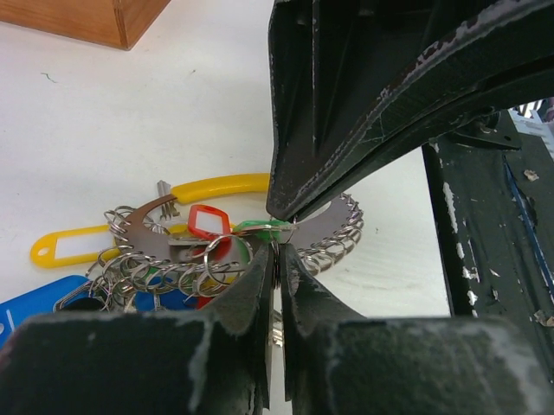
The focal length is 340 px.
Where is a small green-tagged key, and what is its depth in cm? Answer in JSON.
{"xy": [266, 229], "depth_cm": 16.2}
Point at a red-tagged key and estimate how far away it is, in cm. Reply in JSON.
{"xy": [209, 222], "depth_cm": 17.2}
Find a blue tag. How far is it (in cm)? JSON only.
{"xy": [37, 302], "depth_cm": 16.1}
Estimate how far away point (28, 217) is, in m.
0.191
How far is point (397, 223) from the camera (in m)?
0.233
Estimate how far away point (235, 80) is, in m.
0.297
